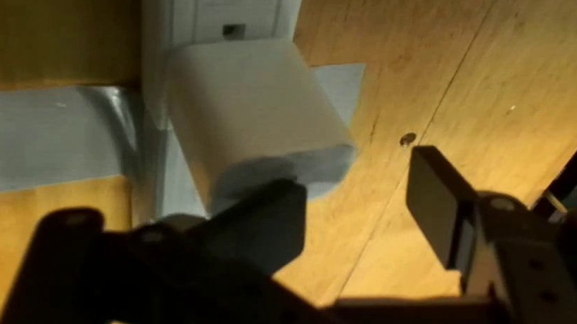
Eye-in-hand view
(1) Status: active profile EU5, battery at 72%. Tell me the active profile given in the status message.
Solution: EU5
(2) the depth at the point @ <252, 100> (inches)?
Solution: approx. 5 inches
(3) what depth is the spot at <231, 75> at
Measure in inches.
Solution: approx. 6 inches
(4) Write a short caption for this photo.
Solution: Gripper beside a pale boxy object on wood
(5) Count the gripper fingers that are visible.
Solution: There are two gripper fingers visible.
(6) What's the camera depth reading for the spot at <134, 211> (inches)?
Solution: approx. 9 inches
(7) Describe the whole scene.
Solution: Dark gripper fingers reach in from the bottom of the view over a yellowish wooden surface. Near them is a pale, boxy object with rounded edges, next to a light-coloured piece with a small dark slot. A strip of grey tape runs across the wood at the left.
